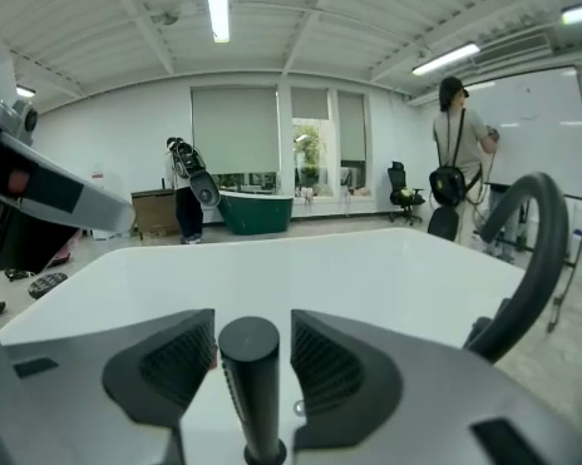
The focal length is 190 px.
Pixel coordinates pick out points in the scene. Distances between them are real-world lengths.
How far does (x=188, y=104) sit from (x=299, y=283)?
3279mm

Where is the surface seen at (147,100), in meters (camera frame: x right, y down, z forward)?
(-2.310, -2.211, 2.154)

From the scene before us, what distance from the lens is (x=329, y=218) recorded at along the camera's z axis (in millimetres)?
3603

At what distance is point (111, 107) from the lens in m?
1.943

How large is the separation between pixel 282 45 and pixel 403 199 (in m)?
3.237

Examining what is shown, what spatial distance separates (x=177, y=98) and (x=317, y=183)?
9.699 feet

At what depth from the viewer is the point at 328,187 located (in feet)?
11.958

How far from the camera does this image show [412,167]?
150.95 inches

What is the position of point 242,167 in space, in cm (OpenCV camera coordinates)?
(-81.6, -113.6, 309.8)

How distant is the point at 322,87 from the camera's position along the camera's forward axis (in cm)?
300.2

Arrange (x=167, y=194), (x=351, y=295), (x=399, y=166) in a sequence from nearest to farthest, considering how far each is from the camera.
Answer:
(x=351, y=295) → (x=167, y=194) → (x=399, y=166)

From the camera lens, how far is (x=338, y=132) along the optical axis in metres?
3.302

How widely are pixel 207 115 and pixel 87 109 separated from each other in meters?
2.368

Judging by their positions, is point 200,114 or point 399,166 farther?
point 399,166

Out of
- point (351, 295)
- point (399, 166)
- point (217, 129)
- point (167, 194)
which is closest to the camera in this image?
point (351, 295)

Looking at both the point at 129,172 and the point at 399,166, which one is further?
the point at 399,166

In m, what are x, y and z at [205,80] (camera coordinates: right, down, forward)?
(-1.329, -2.537, 2.375)

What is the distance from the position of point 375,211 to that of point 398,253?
322.7 centimetres

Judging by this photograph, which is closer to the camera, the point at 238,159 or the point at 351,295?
the point at 351,295

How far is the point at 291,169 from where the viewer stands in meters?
3.267

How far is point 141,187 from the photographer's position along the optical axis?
252.6cm

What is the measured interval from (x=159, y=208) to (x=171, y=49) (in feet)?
7.828

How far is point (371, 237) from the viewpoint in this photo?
881 mm
